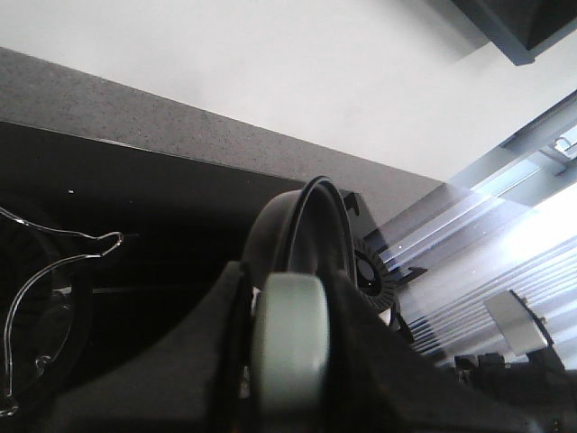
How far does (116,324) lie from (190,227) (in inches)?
5.44

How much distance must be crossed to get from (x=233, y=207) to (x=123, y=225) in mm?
152

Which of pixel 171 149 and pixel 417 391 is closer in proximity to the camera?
pixel 417 391

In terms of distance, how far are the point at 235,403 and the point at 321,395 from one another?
0.017 meters

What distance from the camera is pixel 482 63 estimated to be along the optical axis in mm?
742

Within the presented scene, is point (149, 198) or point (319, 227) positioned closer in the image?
point (319, 227)

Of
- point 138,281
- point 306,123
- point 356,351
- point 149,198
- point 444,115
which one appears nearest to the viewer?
point 356,351

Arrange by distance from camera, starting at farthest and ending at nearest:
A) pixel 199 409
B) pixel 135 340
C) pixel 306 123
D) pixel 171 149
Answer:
1. pixel 306 123
2. pixel 171 149
3. pixel 135 340
4. pixel 199 409

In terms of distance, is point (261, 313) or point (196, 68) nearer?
point (261, 313)

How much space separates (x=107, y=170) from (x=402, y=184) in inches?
26.17

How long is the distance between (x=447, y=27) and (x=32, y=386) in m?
0.639

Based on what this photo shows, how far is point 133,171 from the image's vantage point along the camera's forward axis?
462mm

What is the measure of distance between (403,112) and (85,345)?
2.085 ft

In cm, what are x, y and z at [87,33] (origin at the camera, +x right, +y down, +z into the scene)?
(-20.9, -16.8, 46.0)

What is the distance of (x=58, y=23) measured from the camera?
439 mm

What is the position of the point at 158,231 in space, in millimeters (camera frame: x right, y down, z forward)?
(-128, 34, 434)

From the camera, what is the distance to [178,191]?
0.489 meters

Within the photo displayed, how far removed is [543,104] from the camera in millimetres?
947

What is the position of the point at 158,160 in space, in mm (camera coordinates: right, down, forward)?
(-147, -41, 498)

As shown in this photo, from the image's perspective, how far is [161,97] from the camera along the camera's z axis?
0.571 meters

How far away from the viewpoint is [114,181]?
17.23 inches

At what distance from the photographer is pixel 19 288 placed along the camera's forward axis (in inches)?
11.32

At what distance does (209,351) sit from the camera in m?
0.075
